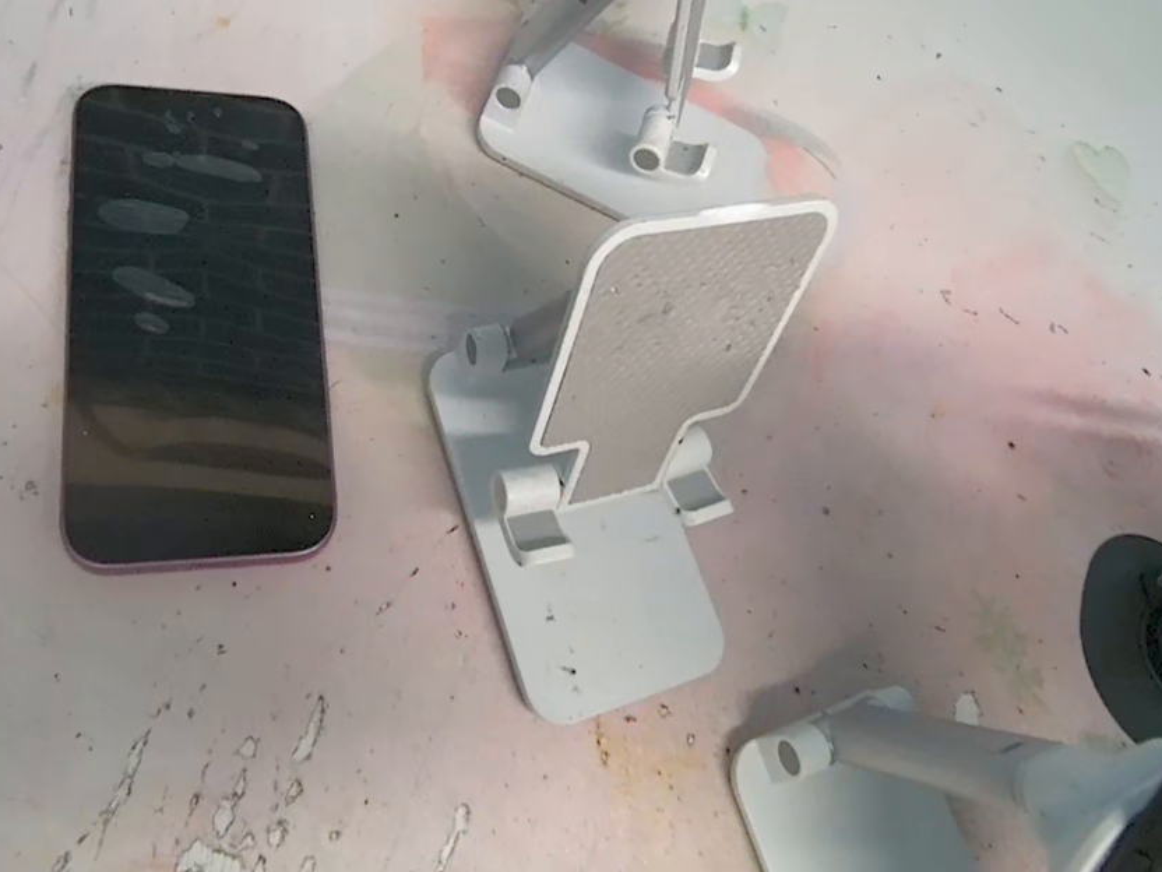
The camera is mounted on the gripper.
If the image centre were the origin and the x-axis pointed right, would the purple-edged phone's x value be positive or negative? negative
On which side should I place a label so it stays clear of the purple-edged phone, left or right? right
